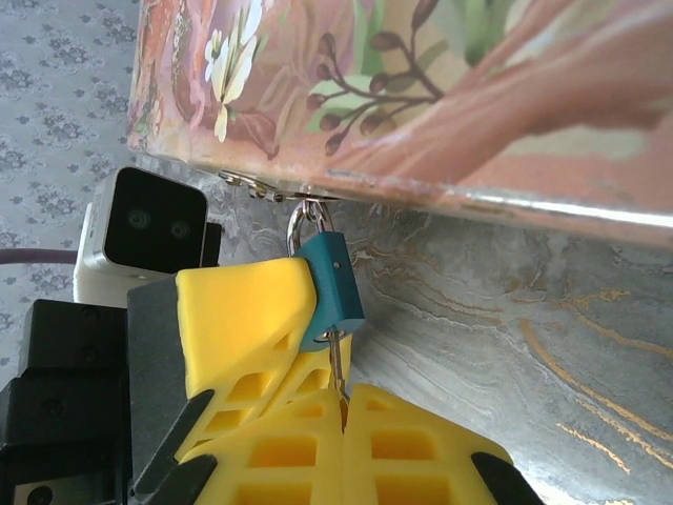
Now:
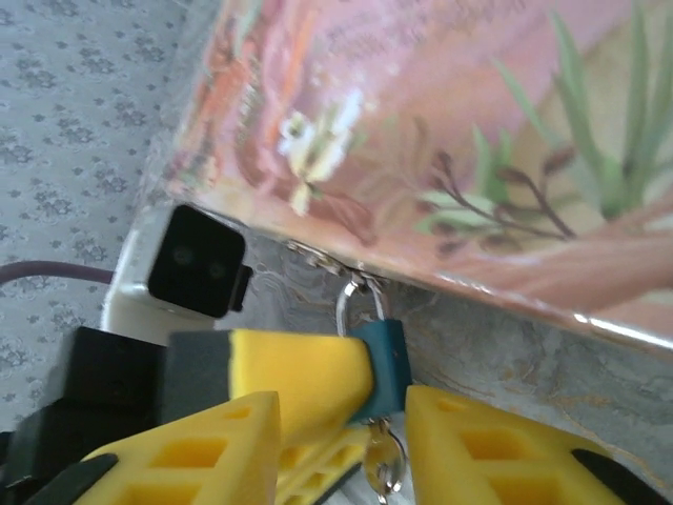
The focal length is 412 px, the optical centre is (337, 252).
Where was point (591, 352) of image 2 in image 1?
[602, 243]
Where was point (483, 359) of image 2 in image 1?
[485, 273]
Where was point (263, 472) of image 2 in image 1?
moved
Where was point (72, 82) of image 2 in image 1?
[48, 77]
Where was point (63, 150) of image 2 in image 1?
[55, 149]
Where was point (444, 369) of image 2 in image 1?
[447, 293]
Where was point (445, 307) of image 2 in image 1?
[440, 227]
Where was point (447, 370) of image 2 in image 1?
[450, 293]
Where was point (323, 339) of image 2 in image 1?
moved
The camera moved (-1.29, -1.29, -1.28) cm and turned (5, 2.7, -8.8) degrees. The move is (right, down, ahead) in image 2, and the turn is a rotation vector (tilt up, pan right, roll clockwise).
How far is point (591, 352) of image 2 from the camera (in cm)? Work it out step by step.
Match in image 1: (602, 243)
Lens distortion: small
With the camera's turn undone = (602, 243) rotated by (-5, -2.7, 8.8) degrees = (572, 317)
Parallax in y = 317 - 352 = -35 px
Pixels from centre = 317 - 252 = 65 px
Depth = (focal length * move down - pixels from centre * move ahead) / parallax = (412 * (-1.29) - 65 * (-1.28)) / (-35) = (-531.48 - (-83.2)) / (-35) = -448.28 / (-35) = 12.8 cm
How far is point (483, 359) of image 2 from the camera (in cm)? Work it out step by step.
Match in image 1: (485, 273)
Lens distortion: small
With the camera's turn undone = (485, 273) rotated by (-5, -2.7, 8.8) degrees = (457, 329)
Parallax in y = 329 - 359 = -30 px
Pixels from centre = 329 - 252 = 77 px
Depth = (focal length * move down - pixels from centre * move ahead) / parallax = (412 * (-1.29) - 77 * (-1.28)) / (-30) = (-531.48 - (-98.56)) / (-30) = -432.92 / (-30) = 14.4 cm
